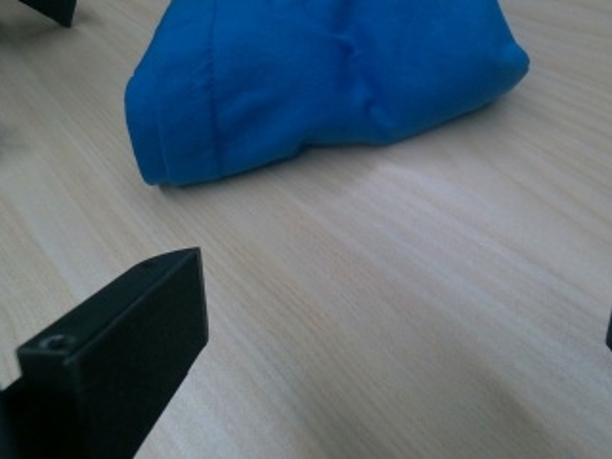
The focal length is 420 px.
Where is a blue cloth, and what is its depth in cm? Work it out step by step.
Location: (270, 77)
Endpoints: (127, 92), (502, 92)
Apparent span = 502 - 127 = 375 px
Actual span ~ 13.8 cm
Depth = focal length * actual span / apparent span = 420 * 13.8 / 375 = 15.5 cm
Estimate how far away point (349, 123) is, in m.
0.161
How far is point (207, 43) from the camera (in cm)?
14.6
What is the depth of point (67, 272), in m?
0.155
